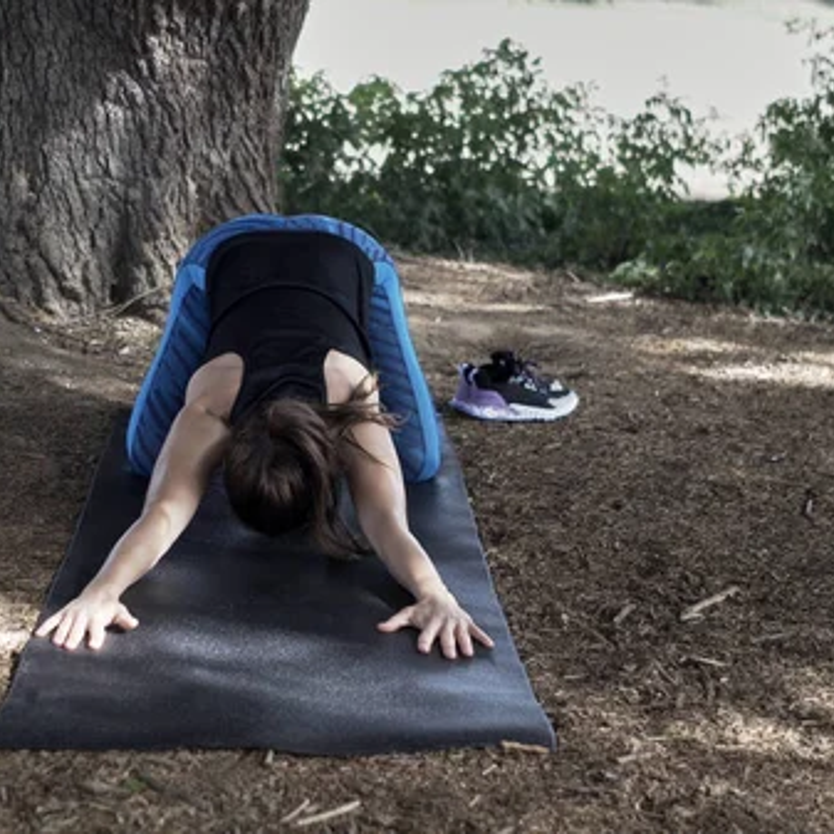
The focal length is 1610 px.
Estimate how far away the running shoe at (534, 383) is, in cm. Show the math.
Edges: (492, 351), (567, 400)
True size across the line of sight ~ 29.3 cm
Size in pixels = sqrt((567 - 492)**2 + (400 - 351)**2) = 90 px
Depth = focal length * true size / size in pixels = 1610 * 29.3 / 90 = 524.1 cm
